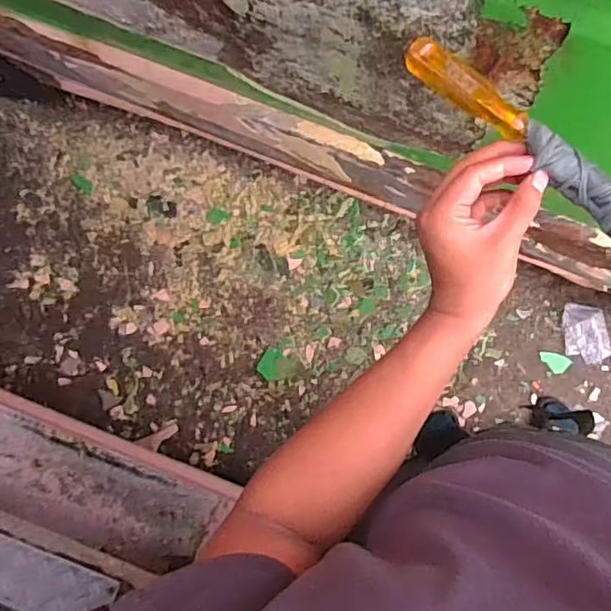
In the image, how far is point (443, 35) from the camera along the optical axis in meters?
0.504

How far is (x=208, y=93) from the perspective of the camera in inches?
35.74

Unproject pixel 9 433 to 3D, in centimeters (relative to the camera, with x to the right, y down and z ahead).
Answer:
(-56.8, 25.3, 122.0)

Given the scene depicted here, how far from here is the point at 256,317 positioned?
4.747 feet

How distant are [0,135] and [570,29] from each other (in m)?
1.535

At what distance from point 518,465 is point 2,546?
0.903 metres

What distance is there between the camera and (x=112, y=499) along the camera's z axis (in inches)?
46.16

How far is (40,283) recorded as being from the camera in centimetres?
153.1

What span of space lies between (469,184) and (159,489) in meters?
0.976

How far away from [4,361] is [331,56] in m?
1.311

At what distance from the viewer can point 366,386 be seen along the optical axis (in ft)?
1.369

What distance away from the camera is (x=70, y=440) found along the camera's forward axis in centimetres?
117.6

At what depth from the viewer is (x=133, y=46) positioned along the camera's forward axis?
2.874ft

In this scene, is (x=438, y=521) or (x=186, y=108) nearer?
(x=438, y=521)

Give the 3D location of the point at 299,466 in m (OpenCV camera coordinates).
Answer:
(-0.002, 0.114, 0.406)

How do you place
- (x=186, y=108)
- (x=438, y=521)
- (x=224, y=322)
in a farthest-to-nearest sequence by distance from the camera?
(x=224, y=322), (x=186, y=108), (x=438, y=521)

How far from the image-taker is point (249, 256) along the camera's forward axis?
1459mm

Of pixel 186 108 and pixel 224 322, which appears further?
pixel 224 322

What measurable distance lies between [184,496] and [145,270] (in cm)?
60.0

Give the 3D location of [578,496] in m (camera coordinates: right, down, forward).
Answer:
(0.163, 0.113, 0.320)

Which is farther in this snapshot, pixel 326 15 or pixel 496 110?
pixel 326 15

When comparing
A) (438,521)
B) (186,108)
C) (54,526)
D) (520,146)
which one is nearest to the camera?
(438,521)

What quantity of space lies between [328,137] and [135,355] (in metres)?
0.856
